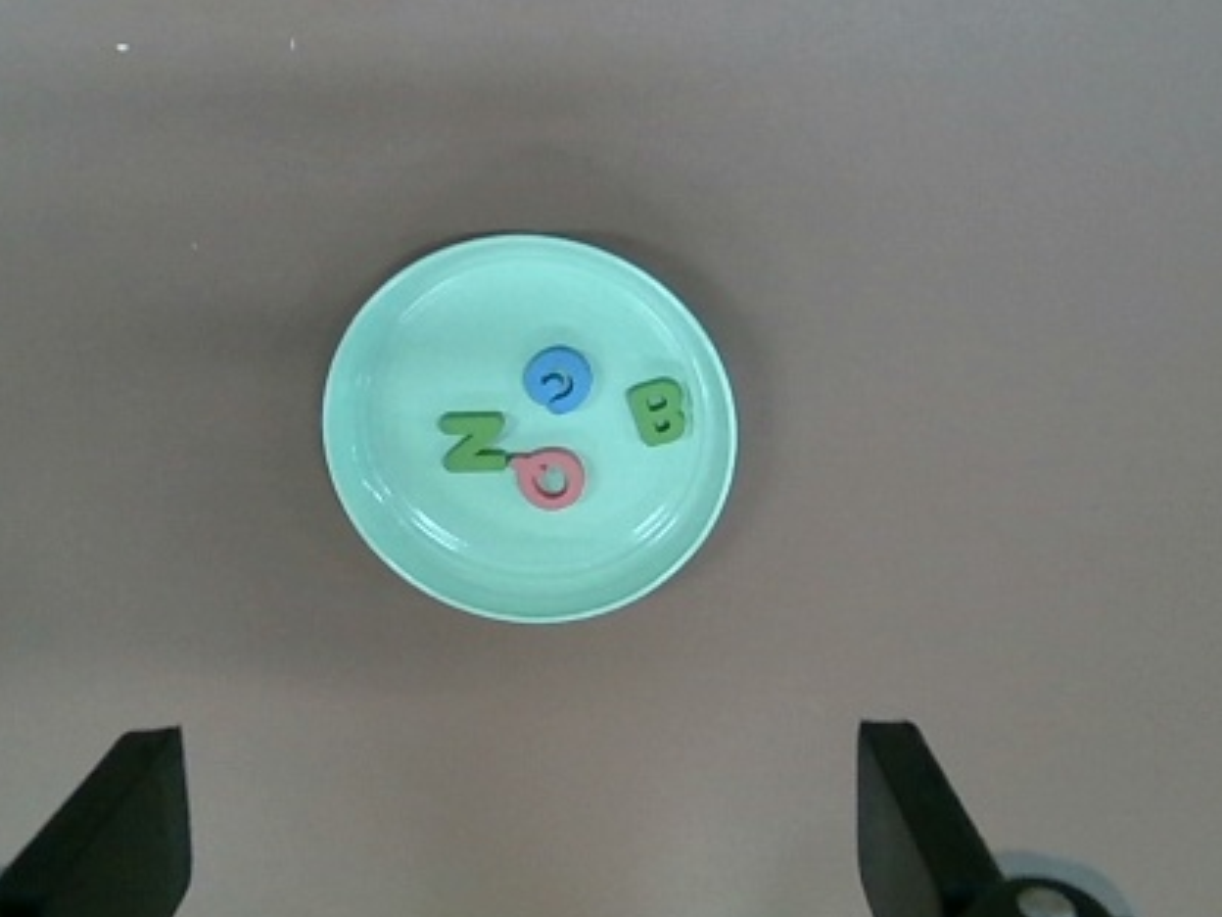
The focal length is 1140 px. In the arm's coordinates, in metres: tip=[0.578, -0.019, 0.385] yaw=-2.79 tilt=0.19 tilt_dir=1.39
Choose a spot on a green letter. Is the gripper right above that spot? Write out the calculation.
Green letter: pixel (659, 401)
Where the gripper would land: (643, 232)
Error right in the picture ~ 0.009 m
Error up in the picture ~ -0.081 m
Picture right, in the arm's axes = (cos(yaw), sin(yaw)) = (cos(-2.79), sin(-2.79)) = (-0.939, -0.344)
Picture up, in the arm's axes = (-sin(yaw), cos(yaw)) = (0.344, -0.939)
Move = error right * picture right + error up * picture up = 0.009 * (-0.939, -0.344) + (-0.081) * (0.344, -0.939) = (-0.036, 0.073) m
Goal = tip + move = (0.578, -0.019) + (-0.036, 0.073) = (0.542, 0.054) m
Length of the move = sqrt((-0.036)**2 + 0.073**2) = 0.081 m
Lined up (within 0.02 m)? 0.081 >= 0.02, so no
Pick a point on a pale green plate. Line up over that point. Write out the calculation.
Pale green plate: pixel (445, 398)
Where the gripper would land: (643, 232)
Error right in the picture ~ -0.097 m
Error up in the picture ~ -0.083 m
Picture right, in the arm's axes = (cos(yaw), sin(yaw)) = (cos(-2.79), sin(-2.79)) = (-0.939, -0.344)
Picture up, in the arm's axes = (-sin(yaw), cos(yaw)) = (0.344, -0.939)
Move = error right * picture right + error up * picture up = -0.097 * (-0.939, -0.344) + (-0.083) * (0.344, -0.939) = (0.063, 0.111) m
Goal = tip + move = (0.578, -0.019) + (0.063, 0.111) = (0.641, 0.092) m
Length of the move = sqrt(0.063**2 + 0.111**2) = 0.128 m
Lined up before moving (within 0.02 m)? 0.128 >= 0.02, so no
